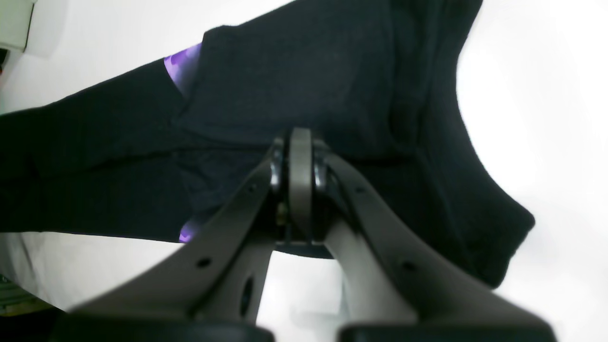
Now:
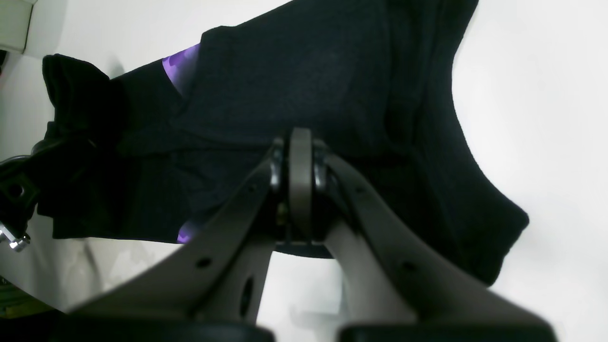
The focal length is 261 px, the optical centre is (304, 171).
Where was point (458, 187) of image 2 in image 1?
[462, 189]
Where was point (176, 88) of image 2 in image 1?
[178, 87]
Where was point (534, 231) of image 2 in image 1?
[539, 233]
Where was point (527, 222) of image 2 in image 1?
[533, 224]
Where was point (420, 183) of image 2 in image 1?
[423, 185]
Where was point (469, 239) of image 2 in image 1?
[472, 241]
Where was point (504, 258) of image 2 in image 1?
[510, 260]
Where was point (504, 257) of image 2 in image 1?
[510, 259]
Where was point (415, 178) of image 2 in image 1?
[419, 180]
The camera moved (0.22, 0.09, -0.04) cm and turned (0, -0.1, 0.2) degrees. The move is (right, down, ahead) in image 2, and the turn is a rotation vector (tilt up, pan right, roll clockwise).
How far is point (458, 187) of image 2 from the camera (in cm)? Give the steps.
In image 1: (462, 189)
Lens distortion: small
Corrected for the turn = (462, 189) rotated by (0, 0.1, -0.2) degrees = (463, 188)
Shift in x = 463 - 458 = 5 px, too small to triangulate
Estimated depth ≈ 14.9 cm
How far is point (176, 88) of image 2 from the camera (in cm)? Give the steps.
In image 1: (178, 87)
Lens distortion: small
Corrected for the turn = (178, 87) rotated by (0, 0.1, -0.2) degrees = (178, 88)
Shift in x = 178 - 176 = 2 px, too small to triangulate
Estimated depth ≈ 26.7 cm
